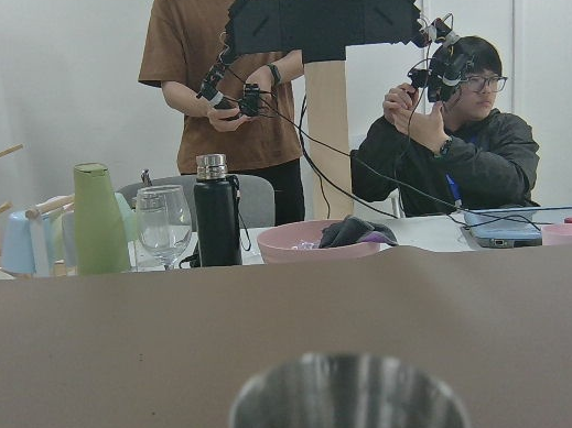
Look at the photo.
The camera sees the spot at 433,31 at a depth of 118 cm.
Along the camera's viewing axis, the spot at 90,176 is 68 cm out.
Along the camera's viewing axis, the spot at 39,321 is 50 cm out.
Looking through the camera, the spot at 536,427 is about 28 cm away.
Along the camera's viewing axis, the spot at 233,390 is 35 cm out.
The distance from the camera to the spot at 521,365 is 35 cm.
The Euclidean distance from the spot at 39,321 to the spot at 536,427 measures 44 cm.
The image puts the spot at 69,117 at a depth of 254 cm.
